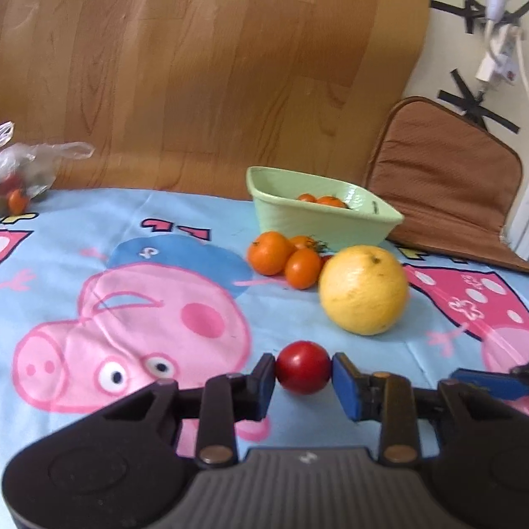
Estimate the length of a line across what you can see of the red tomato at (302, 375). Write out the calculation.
Actual size ≈ 2.7 cm
Edges: (302, 395), (304, 341)
Size in the image = √((304 - 302)² + (395 - 341)²) = 54 px
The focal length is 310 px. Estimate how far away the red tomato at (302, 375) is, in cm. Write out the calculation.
Distance = focal length × actual size / size in the image = 310 × 2.7 / 54 = 15.5 cm
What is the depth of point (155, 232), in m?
0.279
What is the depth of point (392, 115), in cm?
43.2
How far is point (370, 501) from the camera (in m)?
0.045
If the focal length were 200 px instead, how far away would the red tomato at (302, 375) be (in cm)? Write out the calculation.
Distance = focal length × actual size / size in the image = 200 × 2.7 / 54 = 10.0 cm
